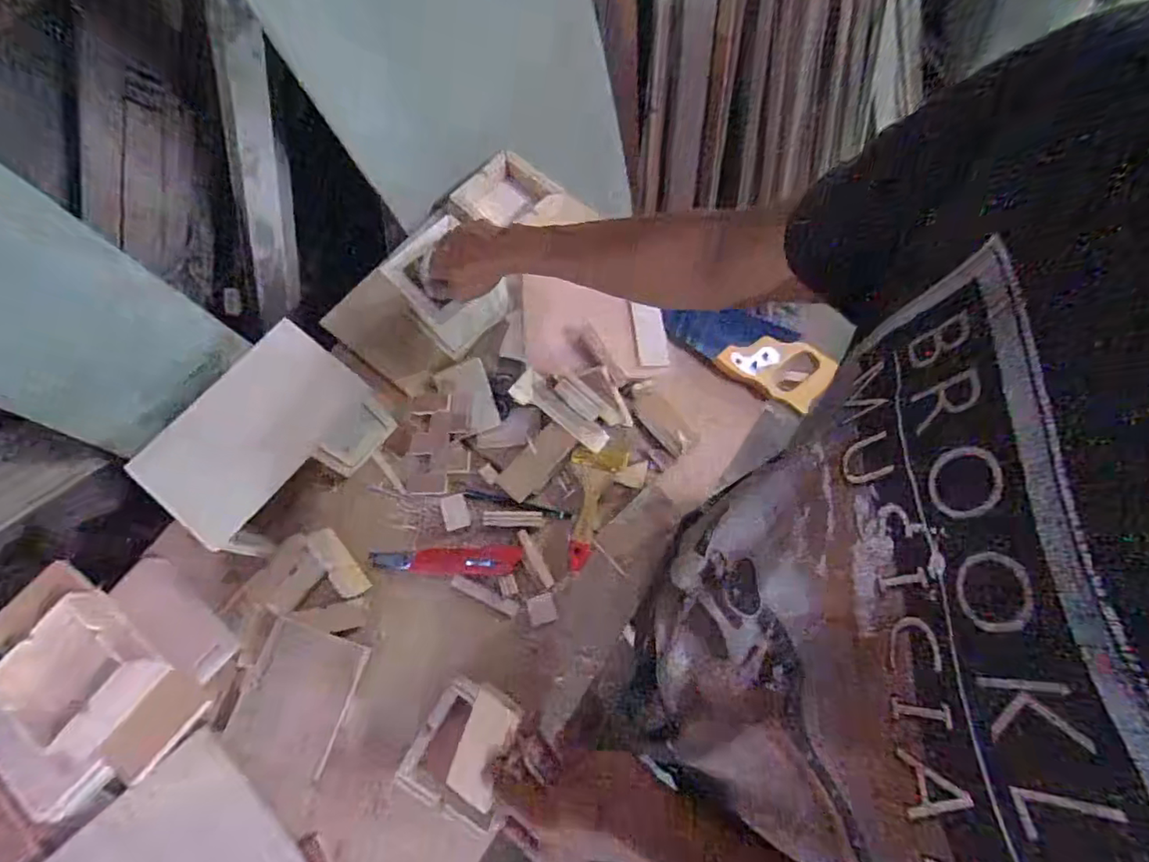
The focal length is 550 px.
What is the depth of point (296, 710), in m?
0.60
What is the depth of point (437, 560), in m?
0.64
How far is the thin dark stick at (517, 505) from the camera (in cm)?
68.1
